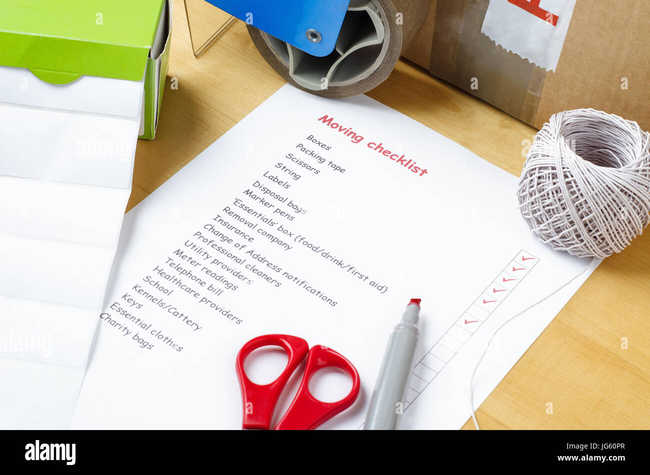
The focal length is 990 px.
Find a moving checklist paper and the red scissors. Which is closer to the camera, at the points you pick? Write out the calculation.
Moving checklist paper: pixel (318, 268), depth ≈ 53.1 cm
Red scissors: pixel (303, 398), depth ≈ 47.6 cm
Compare the depths: 47.6 < 53.1
Closer: red scissors
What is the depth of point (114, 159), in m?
0.547
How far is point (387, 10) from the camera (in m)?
0.551
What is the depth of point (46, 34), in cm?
53.5
